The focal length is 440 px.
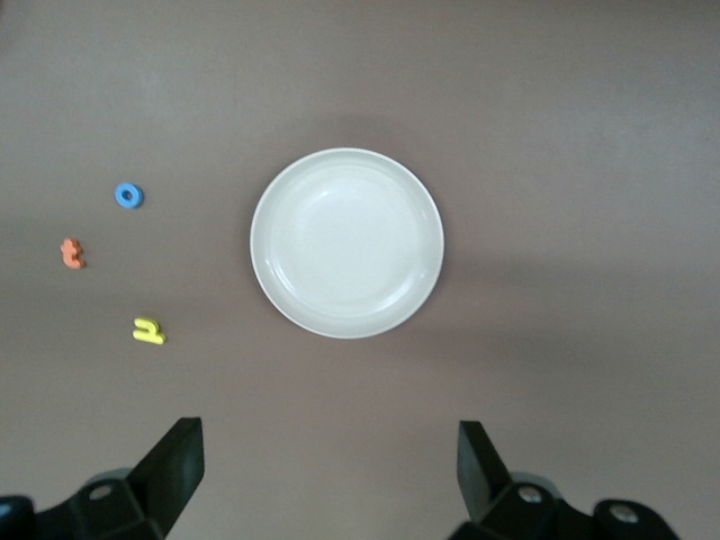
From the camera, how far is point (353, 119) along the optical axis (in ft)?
1.446

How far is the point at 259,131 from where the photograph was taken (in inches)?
17.45

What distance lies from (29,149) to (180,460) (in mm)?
468

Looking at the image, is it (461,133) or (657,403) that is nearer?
(461,133)

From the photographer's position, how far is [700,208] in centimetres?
46.2

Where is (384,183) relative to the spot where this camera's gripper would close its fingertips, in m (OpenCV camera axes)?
(0.033, -0.150, 0.283)

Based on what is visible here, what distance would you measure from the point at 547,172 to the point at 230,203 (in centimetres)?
33.5

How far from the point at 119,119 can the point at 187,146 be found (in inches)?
2.85

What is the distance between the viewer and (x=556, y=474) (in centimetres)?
53.7

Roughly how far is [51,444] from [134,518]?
0.566m

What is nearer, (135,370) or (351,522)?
(135,370)

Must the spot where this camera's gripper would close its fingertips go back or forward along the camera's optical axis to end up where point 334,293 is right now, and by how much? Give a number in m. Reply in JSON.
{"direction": "forward", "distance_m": 0.314}

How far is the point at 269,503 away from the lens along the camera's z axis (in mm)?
549

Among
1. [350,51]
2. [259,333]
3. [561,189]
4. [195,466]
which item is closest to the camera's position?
[195,466]

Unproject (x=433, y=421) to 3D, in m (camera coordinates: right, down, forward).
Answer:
(0.085, 0.179, 0.521)

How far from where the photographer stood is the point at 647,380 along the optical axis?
1.669ft

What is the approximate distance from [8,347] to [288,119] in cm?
41.7

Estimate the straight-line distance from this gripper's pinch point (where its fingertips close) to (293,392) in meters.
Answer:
0.365

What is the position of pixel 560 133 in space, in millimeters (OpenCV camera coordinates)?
(203, -142, 444)

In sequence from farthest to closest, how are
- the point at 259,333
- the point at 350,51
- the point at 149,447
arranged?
1. the point at 149,447
2. the point at 259,333
3. the point at 350,51

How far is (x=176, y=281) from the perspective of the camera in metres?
0.481

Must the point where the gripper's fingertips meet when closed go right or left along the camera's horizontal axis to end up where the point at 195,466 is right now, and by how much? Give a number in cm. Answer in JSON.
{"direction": "left", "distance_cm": 4.5}

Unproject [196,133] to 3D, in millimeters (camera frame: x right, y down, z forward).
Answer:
(-171, -142, 444)

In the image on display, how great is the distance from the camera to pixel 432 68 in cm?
42.9

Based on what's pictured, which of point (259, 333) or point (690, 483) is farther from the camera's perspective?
point (690, 483)

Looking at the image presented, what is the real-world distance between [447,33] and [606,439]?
49.9 cm

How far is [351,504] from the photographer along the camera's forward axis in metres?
0.549
